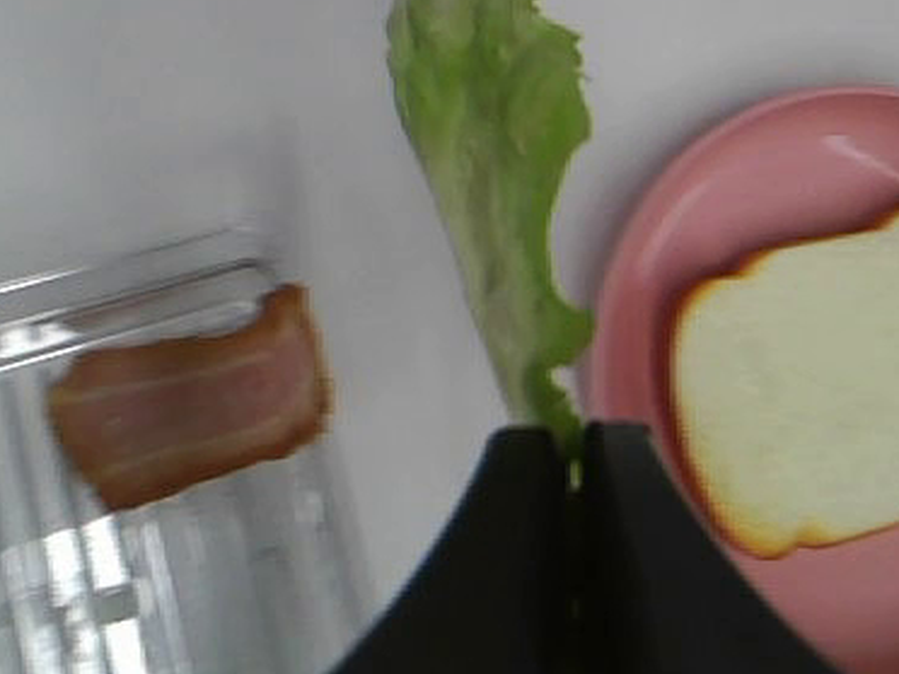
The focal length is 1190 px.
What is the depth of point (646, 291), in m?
0.417
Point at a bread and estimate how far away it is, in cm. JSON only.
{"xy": [851, 385], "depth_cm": 40.9}
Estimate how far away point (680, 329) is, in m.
0.399
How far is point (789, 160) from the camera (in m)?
0.438
